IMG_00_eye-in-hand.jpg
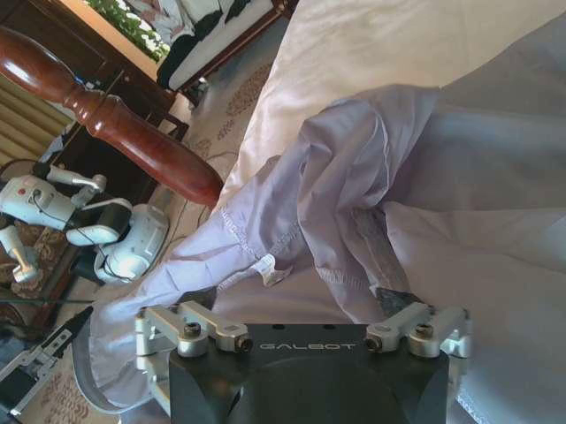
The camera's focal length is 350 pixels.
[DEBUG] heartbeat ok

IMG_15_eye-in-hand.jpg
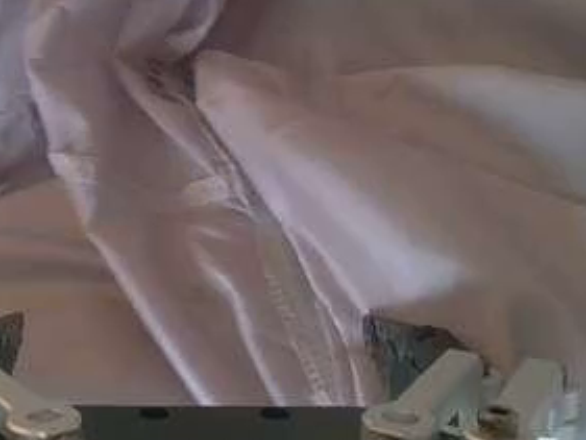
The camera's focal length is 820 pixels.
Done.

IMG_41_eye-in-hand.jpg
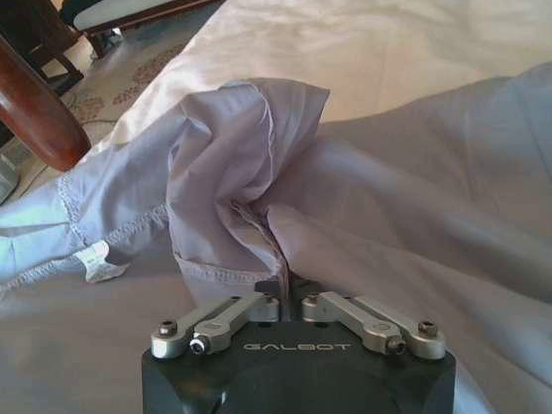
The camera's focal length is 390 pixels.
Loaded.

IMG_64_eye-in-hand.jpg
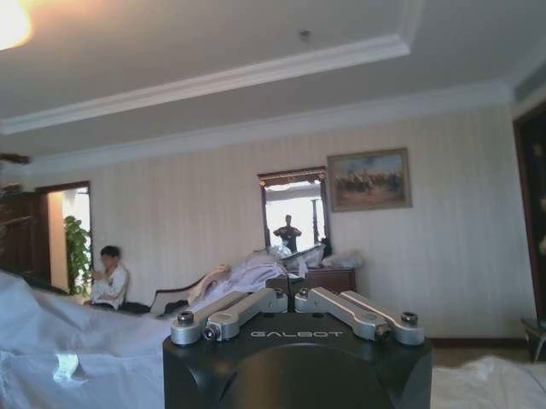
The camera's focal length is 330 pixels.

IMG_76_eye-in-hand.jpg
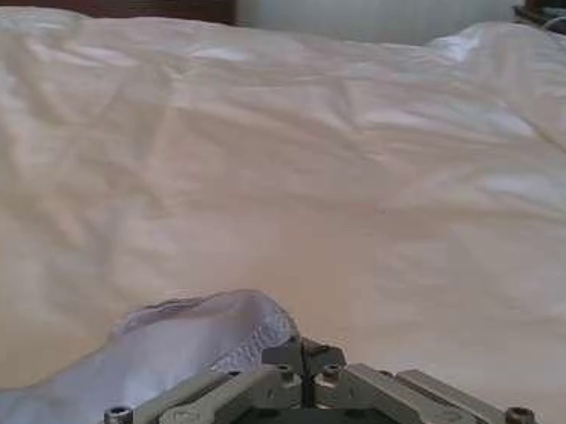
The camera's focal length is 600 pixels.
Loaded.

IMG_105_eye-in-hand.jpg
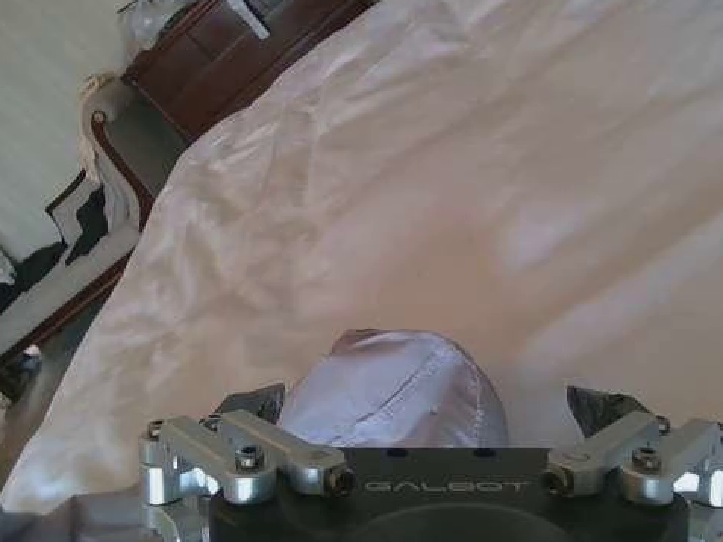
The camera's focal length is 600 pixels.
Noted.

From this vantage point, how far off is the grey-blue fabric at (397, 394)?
28.5 centimetres.
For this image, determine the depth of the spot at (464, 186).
50.2 centimetres.
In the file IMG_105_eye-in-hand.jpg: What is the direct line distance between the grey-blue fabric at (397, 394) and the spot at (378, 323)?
18.8 centimetres.
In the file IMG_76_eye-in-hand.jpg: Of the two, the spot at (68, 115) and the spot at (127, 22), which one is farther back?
The spot at (127, 22).
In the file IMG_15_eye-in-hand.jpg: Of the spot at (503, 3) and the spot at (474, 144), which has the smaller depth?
The spot at (474, 144).
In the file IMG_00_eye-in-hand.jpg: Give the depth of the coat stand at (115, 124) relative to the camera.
66.6 centimetres.
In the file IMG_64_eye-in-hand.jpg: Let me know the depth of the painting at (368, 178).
348.3 centimetres.
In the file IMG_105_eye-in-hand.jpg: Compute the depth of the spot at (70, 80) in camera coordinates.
338.1 centimetres.
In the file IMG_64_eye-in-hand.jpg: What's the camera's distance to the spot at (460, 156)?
326.6 centimetres.
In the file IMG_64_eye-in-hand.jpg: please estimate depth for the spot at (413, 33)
224.9 centimetres.
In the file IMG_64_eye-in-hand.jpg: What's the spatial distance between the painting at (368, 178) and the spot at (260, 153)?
122.8 centimetres.
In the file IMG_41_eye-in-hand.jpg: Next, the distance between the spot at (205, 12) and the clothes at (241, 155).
357.0 centimetres.
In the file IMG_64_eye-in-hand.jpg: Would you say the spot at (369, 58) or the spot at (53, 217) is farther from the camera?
The spot at (53, 217).
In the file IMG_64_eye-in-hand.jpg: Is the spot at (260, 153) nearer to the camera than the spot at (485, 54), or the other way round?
The spot at (485, 54).
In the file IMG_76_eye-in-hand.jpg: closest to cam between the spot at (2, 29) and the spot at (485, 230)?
The spot at (485, 230).
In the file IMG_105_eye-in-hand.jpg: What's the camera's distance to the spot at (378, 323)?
47.3 centimetres.
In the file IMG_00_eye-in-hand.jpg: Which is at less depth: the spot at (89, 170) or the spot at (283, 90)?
The spot at (283, 90).
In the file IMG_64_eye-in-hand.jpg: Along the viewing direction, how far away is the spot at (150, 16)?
202.9 centimetres.
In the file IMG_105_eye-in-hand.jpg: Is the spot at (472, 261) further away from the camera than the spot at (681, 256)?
Yes.
